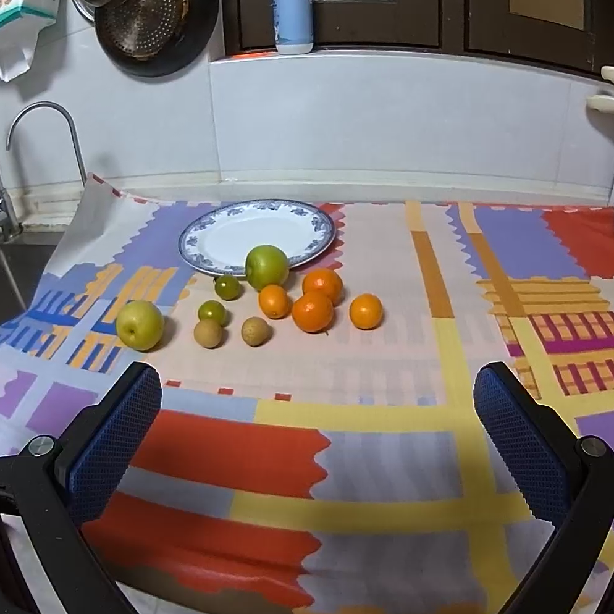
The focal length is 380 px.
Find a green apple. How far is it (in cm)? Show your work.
Location: (267, 267)
Edge pixels: (245, 271), (287, 262)
Apparent size = √((287 − 245)² + (271 − 262)²) = 43 px
Actual size ≈ 4.7 cm
Distance from the camera = focal length × actual size / apparent size = 380 × 4.7 / 43 = 41.5 cm
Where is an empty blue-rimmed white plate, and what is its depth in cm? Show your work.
Location: (257, 234)
Edge pixels: (177, 248), (334, 225)
Apparent size = √((334 − 177)² + (248 − 225)²) = 159 px
Actual size ≈ 22.1 cm
Distance from the camera = focal length × actual size / apparent size = 380 × 22.1 / 159 = 52.8 cm
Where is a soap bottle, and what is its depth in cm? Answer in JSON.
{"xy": [293, 2], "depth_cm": 48.1}
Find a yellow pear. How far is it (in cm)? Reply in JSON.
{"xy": [140, 325], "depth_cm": 32.6}
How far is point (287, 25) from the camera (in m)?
0.502
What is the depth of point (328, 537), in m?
0.191
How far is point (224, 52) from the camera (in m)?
0.580
